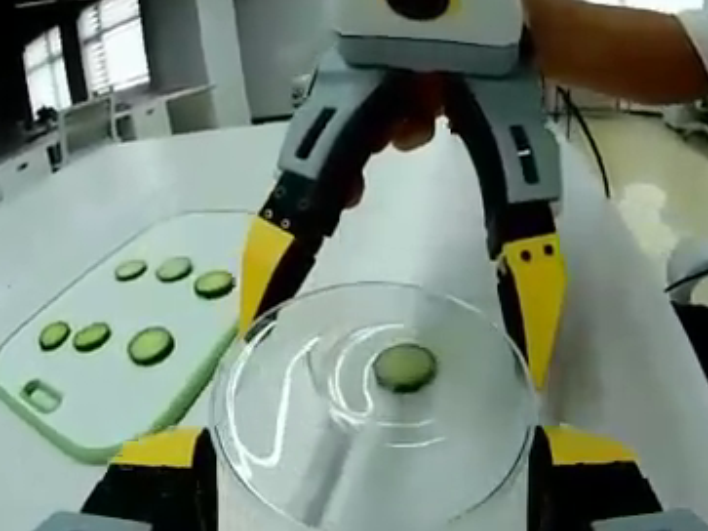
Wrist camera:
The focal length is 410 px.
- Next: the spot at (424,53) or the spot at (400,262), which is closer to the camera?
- the spot at (424,53)
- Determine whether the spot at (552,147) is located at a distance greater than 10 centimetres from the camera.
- yep
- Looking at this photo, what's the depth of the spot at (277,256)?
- 15.5 centimetres
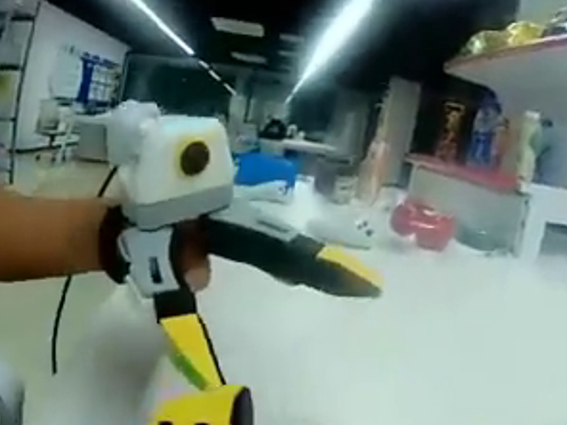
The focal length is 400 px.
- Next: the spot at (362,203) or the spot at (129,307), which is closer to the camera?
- the spot at (129,307)
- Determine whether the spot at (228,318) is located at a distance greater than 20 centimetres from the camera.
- yep
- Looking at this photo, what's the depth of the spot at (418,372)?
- 32.4 centimetres
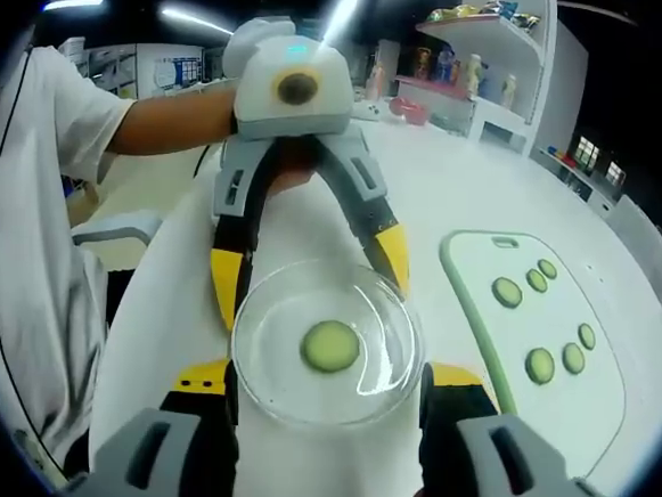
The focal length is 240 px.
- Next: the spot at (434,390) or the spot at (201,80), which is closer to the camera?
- the spot at (434,390)
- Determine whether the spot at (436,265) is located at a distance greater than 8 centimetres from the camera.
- yep
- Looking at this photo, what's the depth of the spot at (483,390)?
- 6.8 centimetres
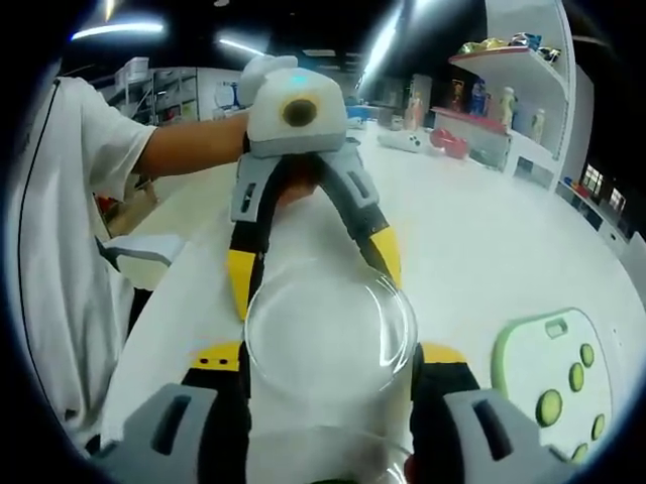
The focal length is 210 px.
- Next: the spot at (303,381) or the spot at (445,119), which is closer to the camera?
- the spot at (303,381)
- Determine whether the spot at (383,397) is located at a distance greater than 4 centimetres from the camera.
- yep
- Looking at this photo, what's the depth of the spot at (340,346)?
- 12.1 centimetres
